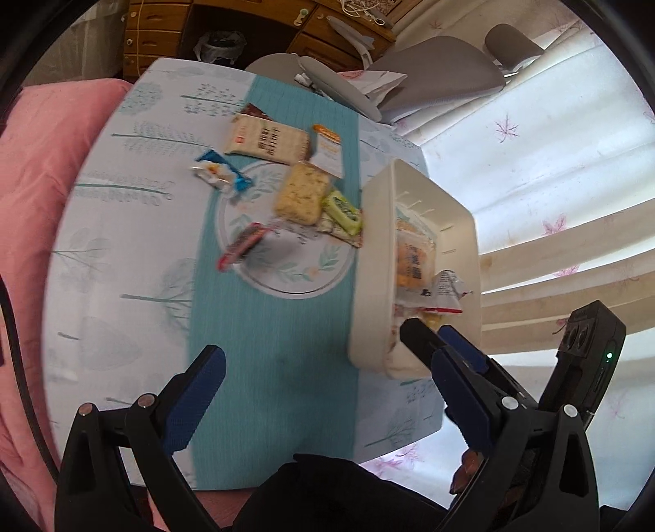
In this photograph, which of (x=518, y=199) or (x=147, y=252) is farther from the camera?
(x=518, y=199)

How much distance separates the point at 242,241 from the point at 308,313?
4.95 inches

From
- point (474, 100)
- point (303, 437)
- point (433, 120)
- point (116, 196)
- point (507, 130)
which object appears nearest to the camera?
point (116, 196)

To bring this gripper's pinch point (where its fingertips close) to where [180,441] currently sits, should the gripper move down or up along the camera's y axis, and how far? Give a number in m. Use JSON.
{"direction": "down", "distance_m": 0.021}

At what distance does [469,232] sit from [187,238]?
0.498m

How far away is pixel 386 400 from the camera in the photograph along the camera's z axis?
36.0 cm

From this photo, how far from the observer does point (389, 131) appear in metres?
0.508

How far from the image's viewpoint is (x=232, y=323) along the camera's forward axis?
271 millimetres

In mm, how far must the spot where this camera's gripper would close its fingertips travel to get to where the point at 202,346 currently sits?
185

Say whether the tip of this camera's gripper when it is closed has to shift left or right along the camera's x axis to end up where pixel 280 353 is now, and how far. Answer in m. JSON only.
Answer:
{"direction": "left", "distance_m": 0.055}

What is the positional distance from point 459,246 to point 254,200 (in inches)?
15.92

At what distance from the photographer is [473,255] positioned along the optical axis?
435 millimetres

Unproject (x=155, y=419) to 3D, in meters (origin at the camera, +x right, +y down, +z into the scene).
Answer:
(-0.055, 0.046, 0.058)

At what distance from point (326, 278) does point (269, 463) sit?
0.866 ft

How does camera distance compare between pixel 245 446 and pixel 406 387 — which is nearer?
pixel 245 446

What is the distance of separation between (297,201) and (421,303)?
0.223 m

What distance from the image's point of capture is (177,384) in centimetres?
7.5

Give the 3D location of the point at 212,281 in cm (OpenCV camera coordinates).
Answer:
(-13.0, 0.4, 26.7)

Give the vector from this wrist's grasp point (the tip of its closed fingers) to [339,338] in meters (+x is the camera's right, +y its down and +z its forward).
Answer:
(0.019, 0.048, 0.208)

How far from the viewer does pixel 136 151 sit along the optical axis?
9.18 inches

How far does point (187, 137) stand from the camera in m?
0.273

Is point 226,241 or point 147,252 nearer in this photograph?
point 147,252

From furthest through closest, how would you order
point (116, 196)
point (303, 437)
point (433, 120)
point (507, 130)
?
1. point (433, 120)
2. point (507, 130)
3. point (303, 437)
4. point (116, 196)

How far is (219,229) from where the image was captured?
28.2 cm

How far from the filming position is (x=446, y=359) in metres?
0.092

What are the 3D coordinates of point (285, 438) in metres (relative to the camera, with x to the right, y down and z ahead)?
(-0.052, 0.203, 0.271)

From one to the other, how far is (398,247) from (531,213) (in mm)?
272
